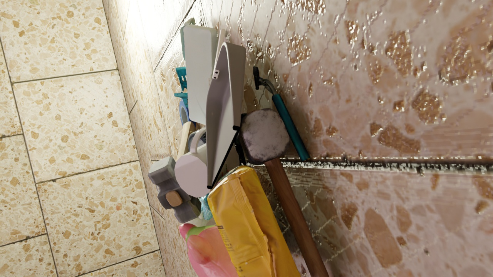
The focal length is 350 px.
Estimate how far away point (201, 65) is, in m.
0.679
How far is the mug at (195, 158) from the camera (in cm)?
60.5
